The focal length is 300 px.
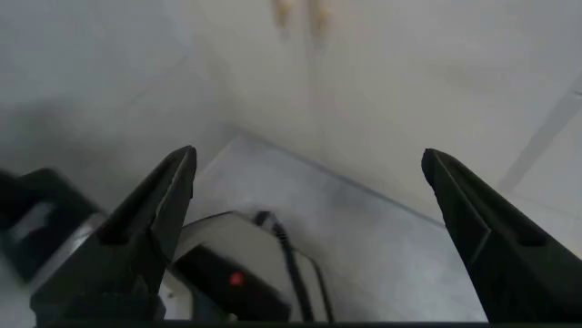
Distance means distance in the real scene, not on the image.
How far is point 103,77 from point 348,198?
0.760m

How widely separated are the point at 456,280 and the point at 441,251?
76 millimetres

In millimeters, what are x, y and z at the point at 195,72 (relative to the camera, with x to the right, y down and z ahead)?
(-304, -291, 952)

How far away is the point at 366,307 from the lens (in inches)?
29.87

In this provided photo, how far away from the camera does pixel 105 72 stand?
0.748 meters

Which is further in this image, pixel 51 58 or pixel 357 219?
pixel 357 219

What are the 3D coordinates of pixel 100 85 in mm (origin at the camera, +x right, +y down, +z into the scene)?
(-482, -199, 753)

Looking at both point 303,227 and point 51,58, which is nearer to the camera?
point 51,58

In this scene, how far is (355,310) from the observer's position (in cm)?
75.9

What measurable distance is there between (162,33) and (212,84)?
0.241 m

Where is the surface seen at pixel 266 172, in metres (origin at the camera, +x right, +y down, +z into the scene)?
(-0.081, 0.032, 1.049)

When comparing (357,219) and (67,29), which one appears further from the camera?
(357,219)

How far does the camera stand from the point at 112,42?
730 mm

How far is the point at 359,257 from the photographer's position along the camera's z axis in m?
0.833

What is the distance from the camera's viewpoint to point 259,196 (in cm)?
100.4

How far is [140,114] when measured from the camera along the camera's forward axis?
87.2 centimetres

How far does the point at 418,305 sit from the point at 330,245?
0.267 metres

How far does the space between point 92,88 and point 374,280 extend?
87.7 cm

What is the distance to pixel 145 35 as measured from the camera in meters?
0.785

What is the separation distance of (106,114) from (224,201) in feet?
1.435

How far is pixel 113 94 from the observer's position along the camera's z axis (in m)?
0.787
